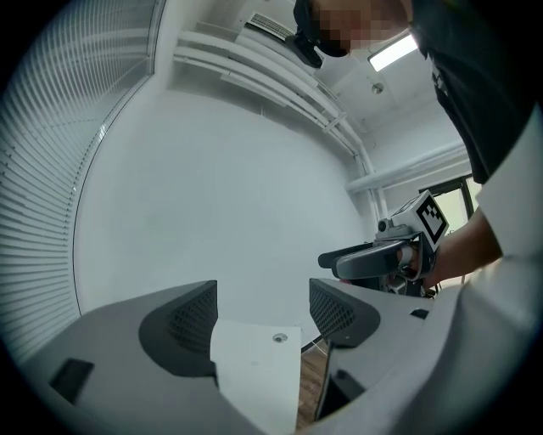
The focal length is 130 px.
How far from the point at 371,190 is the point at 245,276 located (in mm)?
2410

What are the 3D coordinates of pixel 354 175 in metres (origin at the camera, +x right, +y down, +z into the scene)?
(1.612, -0.809, 2.156)

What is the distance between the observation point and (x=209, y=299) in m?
0.073

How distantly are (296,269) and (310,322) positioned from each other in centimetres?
62.0

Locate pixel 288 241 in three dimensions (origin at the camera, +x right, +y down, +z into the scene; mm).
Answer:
(160, 218, 1116)

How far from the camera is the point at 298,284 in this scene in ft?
3.516

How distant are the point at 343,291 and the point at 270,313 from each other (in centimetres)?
108.1

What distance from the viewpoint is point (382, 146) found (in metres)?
1.714

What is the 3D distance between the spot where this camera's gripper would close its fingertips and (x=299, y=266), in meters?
1.123

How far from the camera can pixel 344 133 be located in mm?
1761

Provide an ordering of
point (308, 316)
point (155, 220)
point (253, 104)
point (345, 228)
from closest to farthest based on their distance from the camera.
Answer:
point (155, 220) < point (308, 316) < point (253, 104) < point (345, 228)

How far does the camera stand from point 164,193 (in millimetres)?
671

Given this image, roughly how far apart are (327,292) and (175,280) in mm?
875

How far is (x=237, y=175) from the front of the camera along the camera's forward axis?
38.76 inches

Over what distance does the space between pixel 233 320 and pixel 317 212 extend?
4.298 feet

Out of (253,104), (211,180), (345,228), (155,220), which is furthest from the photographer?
(345,228)

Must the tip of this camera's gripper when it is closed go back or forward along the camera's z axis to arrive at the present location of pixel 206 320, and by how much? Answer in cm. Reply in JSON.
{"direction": "back", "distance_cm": 4.4}

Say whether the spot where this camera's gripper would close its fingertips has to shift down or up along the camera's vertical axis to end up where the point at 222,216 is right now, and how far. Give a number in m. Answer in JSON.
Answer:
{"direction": "up", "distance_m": 0.060}

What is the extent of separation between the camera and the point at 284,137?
143.1 centimetres

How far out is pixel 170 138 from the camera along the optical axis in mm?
732

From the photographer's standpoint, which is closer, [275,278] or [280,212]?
[275,278]

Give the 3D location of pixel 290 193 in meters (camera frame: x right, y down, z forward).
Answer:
(0.197, -0.239, 1.253)

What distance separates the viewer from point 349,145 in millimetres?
1895

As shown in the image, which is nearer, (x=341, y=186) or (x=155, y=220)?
(x=155, y=220)

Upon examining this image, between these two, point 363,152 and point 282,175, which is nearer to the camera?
point 282,175

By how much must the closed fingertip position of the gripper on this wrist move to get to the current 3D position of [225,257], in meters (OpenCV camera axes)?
(-0.312, 0.218, 0.696)

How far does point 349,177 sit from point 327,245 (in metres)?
1.605
